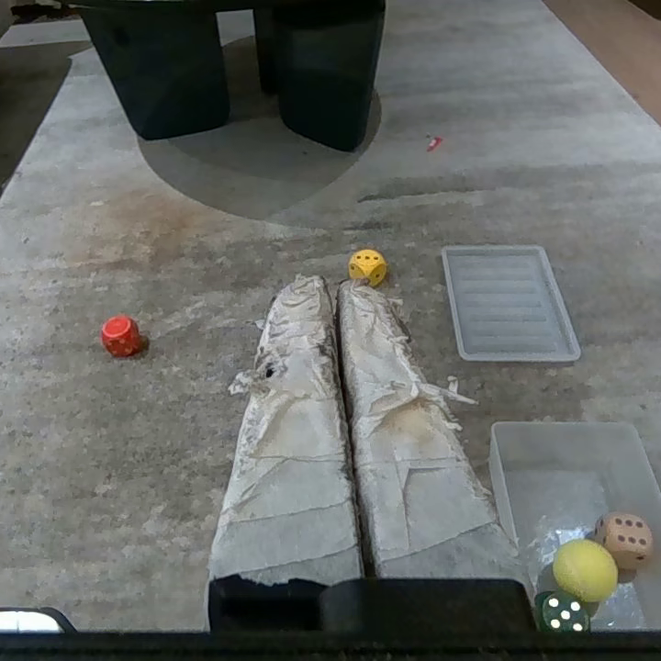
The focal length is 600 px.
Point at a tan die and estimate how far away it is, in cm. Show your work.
Position in the image: (622, 538)
Edge pixels: (609, 553), (644, 521)
Apparent size = sqrt((644 - 609)^2 + (553 - 521)^2) = 47 px
Physical size ≈ 5.7 cm
Distance = focal length * physical size / apparent size = 600 * 5.7 / 47 = 72.8 cm
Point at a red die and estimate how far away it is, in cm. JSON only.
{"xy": [121, 336], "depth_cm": 96.8}
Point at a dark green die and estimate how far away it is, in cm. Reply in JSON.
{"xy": [559, 612], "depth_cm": 63.3}
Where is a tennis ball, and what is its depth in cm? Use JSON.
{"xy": [584, 569], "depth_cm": 65.8}
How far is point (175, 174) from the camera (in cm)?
137.4
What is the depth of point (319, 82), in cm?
129.5
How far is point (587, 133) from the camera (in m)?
1.37
